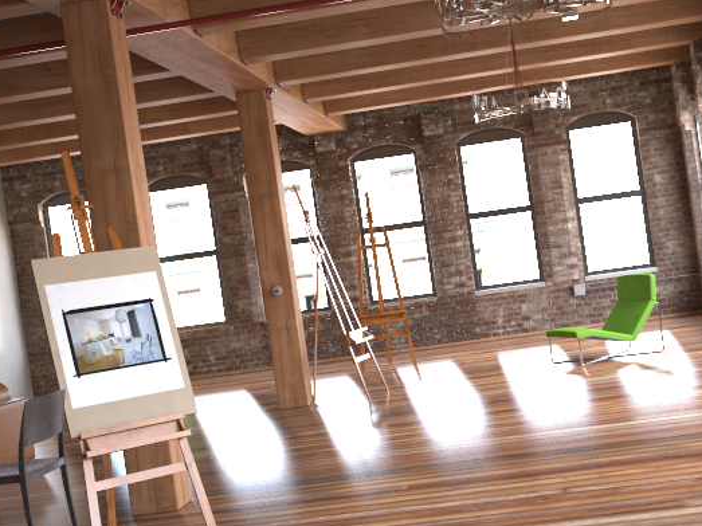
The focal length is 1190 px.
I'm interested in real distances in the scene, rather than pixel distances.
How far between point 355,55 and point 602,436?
514 cm

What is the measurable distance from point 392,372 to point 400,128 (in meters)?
3.98

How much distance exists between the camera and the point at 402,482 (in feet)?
22.9

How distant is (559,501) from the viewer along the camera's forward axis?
5.91m

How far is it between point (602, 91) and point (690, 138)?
4.47ft

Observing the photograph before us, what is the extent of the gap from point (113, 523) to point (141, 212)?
6.03ft

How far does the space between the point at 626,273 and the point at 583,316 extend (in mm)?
809

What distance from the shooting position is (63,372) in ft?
20.0

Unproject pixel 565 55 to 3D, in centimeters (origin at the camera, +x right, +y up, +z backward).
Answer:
(227, 219, -1249)

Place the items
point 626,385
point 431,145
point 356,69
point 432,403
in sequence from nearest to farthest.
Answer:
point 626,385
point 432,403
point 356,69
point 431,145

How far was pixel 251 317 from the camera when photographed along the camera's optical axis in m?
16.5

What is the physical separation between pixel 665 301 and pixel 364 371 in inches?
174

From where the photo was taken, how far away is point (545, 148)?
52.1ft

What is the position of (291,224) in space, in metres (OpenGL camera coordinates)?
(-0.82, 0.53, -16.55)

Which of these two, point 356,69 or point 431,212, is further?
point 431,212

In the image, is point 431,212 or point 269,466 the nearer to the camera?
point 269,466

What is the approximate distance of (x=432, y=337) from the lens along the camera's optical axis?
16133 mm

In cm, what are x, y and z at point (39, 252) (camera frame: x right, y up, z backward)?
(-438, 14, -1691)

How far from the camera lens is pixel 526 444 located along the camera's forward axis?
7.63 meters

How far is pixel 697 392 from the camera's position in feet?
28.9

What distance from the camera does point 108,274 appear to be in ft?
21.0

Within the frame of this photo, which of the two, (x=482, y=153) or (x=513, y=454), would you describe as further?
(x=482, y=153)

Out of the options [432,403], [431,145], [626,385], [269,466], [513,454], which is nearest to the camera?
[513,454]
